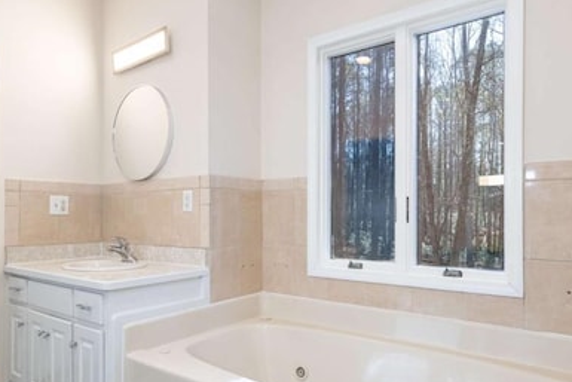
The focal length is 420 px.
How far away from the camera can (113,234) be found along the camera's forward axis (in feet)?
8.92

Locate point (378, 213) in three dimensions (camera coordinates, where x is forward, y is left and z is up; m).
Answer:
(2.22, -0.48, -0.12)

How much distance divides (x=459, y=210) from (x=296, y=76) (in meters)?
1.15

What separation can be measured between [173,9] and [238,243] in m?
1.38

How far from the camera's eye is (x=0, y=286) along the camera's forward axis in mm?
2282

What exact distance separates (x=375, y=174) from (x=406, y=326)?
777 millimetres

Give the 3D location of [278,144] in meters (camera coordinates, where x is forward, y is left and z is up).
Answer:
(2.50, 0.05, 0.26)

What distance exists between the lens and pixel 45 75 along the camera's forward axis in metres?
2.57

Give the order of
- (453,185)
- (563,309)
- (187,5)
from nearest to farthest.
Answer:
(563,309)
(453,185)
(187,5)

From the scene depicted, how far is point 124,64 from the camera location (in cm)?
266

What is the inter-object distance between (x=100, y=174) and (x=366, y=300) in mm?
1951

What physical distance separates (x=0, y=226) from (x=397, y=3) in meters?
2.43

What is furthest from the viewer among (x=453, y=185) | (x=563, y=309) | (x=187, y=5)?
(x=187, y=5)

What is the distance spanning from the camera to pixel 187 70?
2334 mm

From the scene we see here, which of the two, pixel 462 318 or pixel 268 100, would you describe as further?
pixel 268 100

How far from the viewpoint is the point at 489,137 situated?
1.91 m

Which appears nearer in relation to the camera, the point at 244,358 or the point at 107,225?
the point at 244,358

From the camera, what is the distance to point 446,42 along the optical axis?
81.2 inches

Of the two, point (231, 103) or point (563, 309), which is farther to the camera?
point (231, 103)

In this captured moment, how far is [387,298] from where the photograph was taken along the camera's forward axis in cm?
207

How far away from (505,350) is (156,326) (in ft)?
4.95

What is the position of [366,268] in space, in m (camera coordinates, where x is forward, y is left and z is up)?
(2.19, -0.41, -0.41)

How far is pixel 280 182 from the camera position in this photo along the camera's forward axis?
97.7 inches
